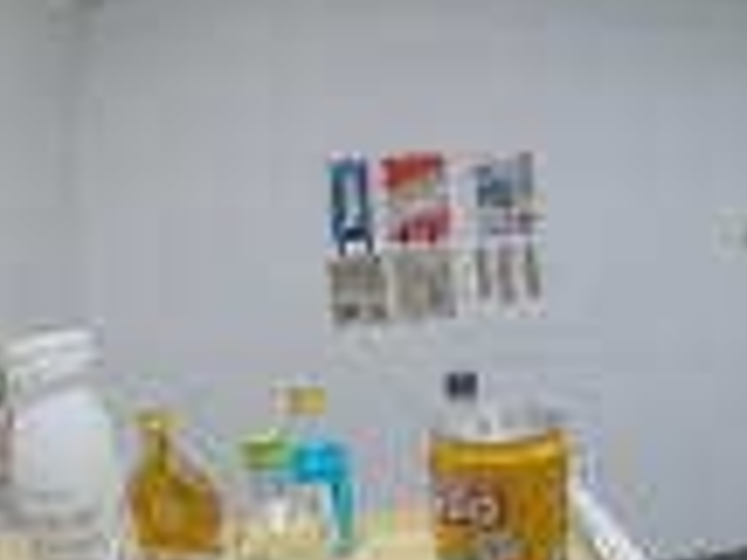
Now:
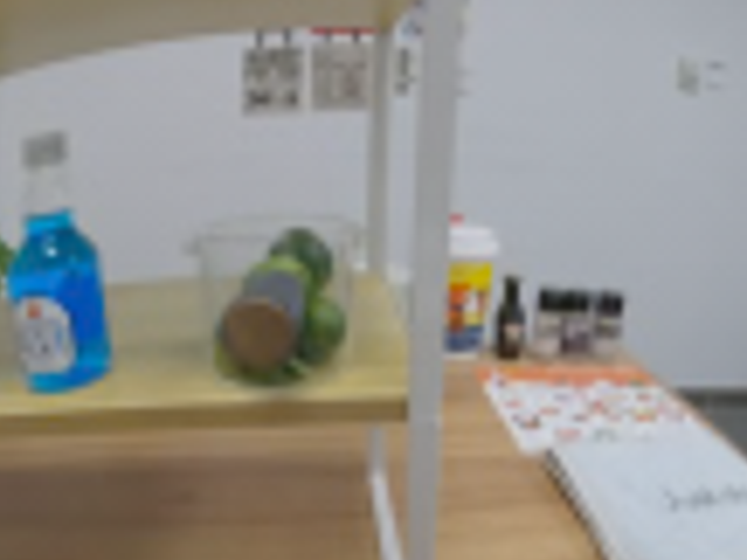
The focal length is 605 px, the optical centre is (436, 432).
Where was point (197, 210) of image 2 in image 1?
[297, 424]
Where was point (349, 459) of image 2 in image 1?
out of view
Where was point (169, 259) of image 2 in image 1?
hidden
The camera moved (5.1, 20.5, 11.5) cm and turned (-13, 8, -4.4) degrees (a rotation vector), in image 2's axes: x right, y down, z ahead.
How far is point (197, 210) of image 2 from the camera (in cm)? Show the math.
In image 1: (297, 424)
Lens distortion: too large to triangulate
Depth ~ 177.4 cm
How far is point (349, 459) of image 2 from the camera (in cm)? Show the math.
In image 1: out of view, so can't triangulate
Depth ~ 48.2 cm
